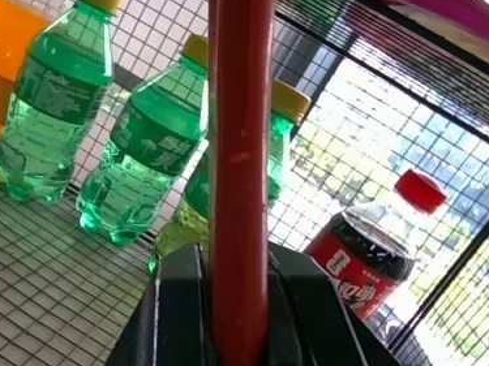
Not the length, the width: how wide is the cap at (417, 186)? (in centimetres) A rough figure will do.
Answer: About 3 cm, judging by the image.
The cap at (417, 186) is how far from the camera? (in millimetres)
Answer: Looks like 322 mm.
